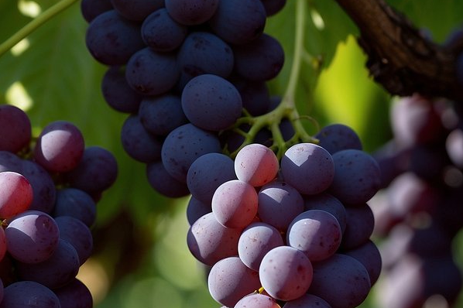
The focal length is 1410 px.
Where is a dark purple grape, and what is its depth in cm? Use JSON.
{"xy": [112, 39], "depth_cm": 46.7}
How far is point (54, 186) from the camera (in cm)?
46.8
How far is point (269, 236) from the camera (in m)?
0.429
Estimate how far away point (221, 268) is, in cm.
43.7
